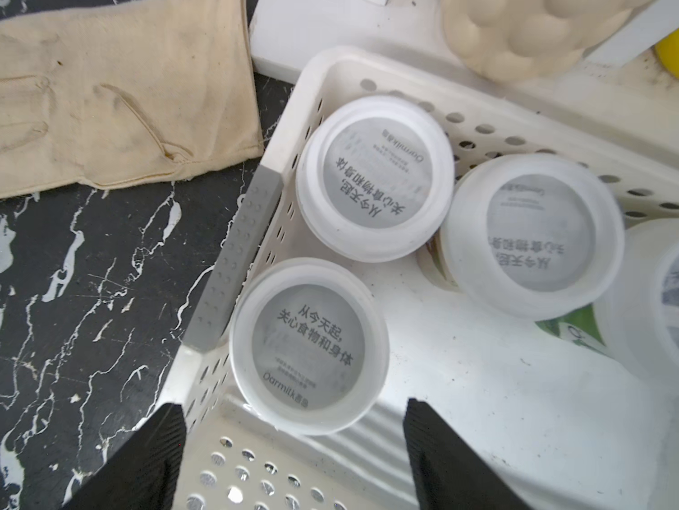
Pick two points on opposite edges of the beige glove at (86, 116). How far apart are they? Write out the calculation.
Real size ≈ 13.7 cm
Opposite edges: (72, 9), (96, 186)
Size in the image = √((96 − 72)² + (186 − 9)²) = 179 px
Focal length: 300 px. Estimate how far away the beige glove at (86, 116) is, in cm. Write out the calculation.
Distance from the camera = focal length × real size / size in the image = 300 × 13.7 / 179 = 23.0 cm
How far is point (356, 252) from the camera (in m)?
0.135
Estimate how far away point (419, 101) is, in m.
0.148
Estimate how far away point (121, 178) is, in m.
0.218
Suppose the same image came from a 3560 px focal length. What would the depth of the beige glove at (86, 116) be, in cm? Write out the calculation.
Distance from the camera = focal length × real size / size in the image = 3560 × 13.7 / 179 = 272.5 cm
